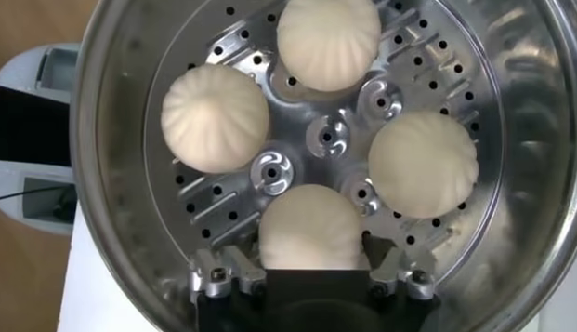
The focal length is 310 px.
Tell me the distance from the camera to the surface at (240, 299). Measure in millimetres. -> 141 mm.
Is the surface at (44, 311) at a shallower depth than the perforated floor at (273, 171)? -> No.
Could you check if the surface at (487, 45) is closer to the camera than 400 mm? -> Yes.
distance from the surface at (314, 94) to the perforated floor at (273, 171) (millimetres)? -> 69 mm.
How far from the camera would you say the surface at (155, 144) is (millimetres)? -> 241 mm.
